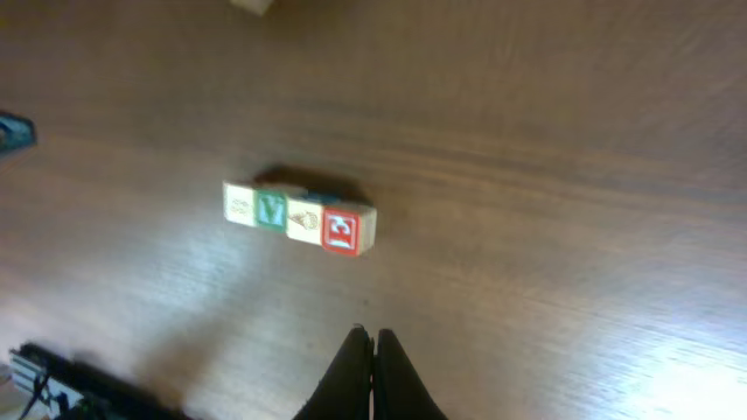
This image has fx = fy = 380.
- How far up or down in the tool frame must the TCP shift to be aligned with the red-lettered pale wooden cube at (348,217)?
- Move 42mm down.
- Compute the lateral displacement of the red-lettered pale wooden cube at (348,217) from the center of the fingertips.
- Something like 16mm left.
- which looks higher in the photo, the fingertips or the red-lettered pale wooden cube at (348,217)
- In the photo, the red-lettered pale wooden cube at (348,217) appears higher than the fingertips.
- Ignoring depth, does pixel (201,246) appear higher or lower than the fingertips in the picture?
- Pixel (201,246) is higher in the picture.
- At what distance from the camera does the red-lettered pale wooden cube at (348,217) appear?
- I'd estimate 258mm.
